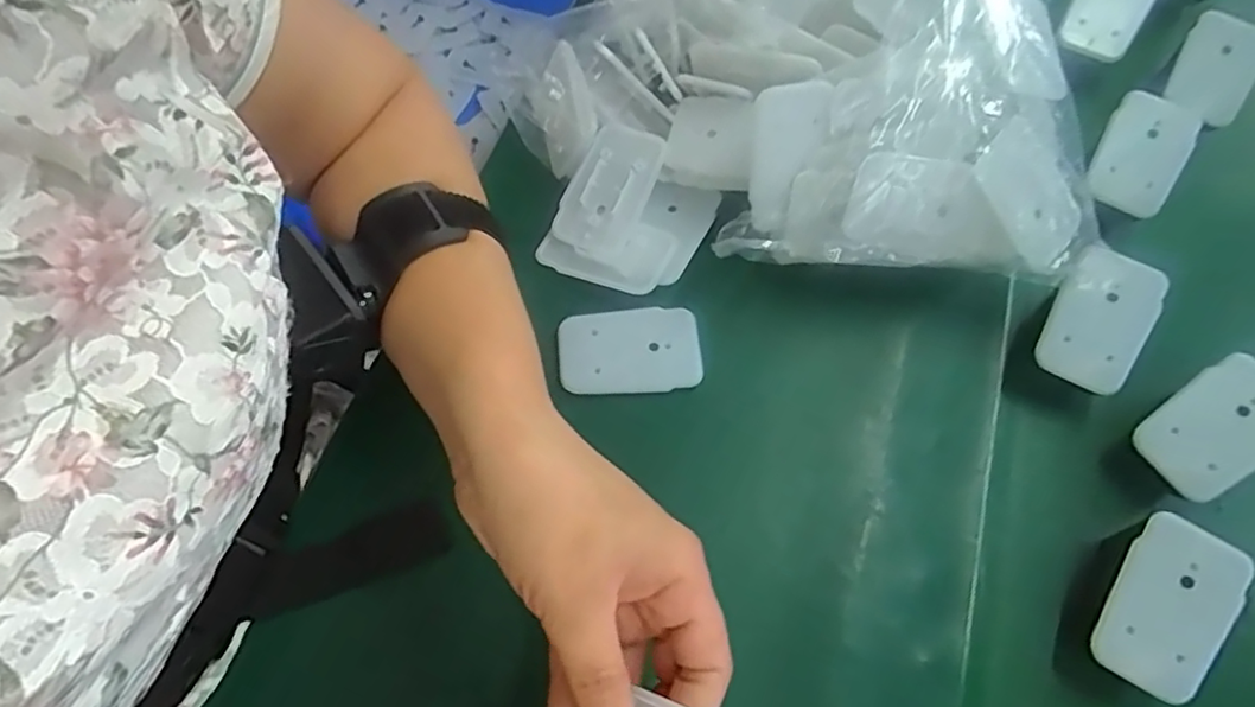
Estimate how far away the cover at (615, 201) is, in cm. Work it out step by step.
Edge pixels: (639, 130), (581, 255)
Real size ~ 7.3 cm
Apparent size = sqrt((639 - 581)**2 + (255 - 130)**2) = 138 px
Focal length ~ 710 px
Depth = focal length * real size / apparent size = 710 * 7.3 / 138 = 37.6 cm
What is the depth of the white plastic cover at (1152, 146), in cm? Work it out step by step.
Edge pixels: (1166, 99), (1116, 209)
Real size ~ 6.6 cm
Apparent size = sqrt((1166 - 1116)**2 + (209 - 99)**2) = 121 px
Depth = focal length * real size / apparent size = 710 * 6.6 / 121 = 38.7 cm
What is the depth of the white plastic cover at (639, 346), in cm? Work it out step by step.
Edge pixels: (558, 356), (700, 348)
Real size ~ 7.0 cm
Apparent size = sqrt((700 - 558)**2 + (356 - 348)**2) = 142 px
Depth = focal length * real size / apparent size = 710 * 7.0 / 142 = 35.0 cm
